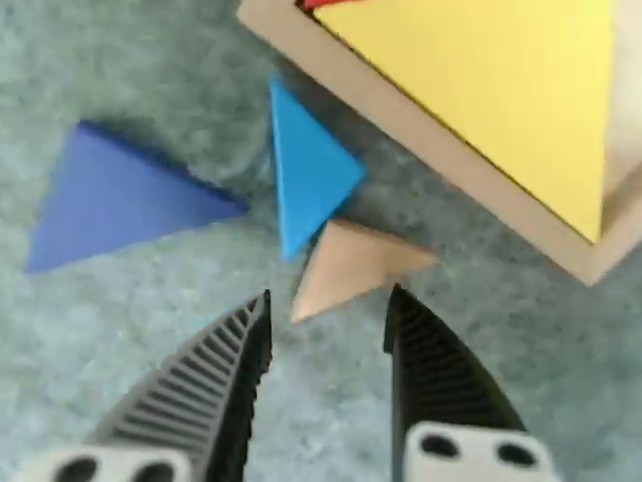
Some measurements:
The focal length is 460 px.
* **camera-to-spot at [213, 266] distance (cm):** 13
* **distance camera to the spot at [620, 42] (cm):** 10
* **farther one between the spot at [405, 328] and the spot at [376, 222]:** spot at [376, 222]
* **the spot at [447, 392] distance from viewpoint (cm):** 9
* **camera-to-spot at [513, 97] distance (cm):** 11
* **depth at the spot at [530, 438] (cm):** 7
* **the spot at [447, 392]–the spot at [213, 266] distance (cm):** 7
